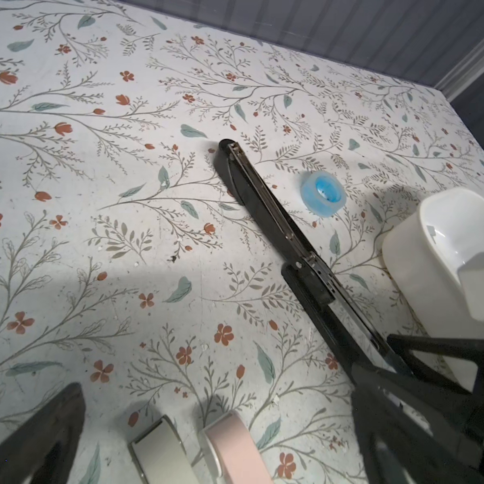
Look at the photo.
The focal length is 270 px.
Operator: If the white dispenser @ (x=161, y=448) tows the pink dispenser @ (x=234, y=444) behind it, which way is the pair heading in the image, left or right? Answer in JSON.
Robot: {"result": "left"}
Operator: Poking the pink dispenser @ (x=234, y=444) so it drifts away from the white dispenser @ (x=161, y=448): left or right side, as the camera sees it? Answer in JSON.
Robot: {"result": "left"}
